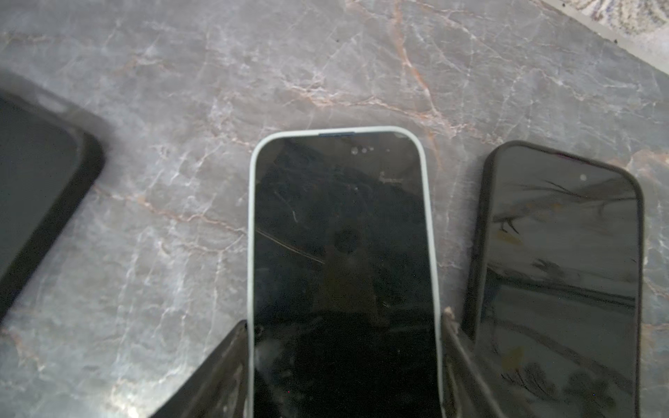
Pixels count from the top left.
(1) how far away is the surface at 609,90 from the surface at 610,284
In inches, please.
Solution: about 4.2 in
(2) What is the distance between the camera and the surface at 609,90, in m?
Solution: about 0.138 m
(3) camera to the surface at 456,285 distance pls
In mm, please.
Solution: about 109 mm
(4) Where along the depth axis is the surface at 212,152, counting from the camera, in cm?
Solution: about 11.1 cm
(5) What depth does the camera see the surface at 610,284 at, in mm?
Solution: about 107 mm
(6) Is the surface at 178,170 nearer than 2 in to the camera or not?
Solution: no
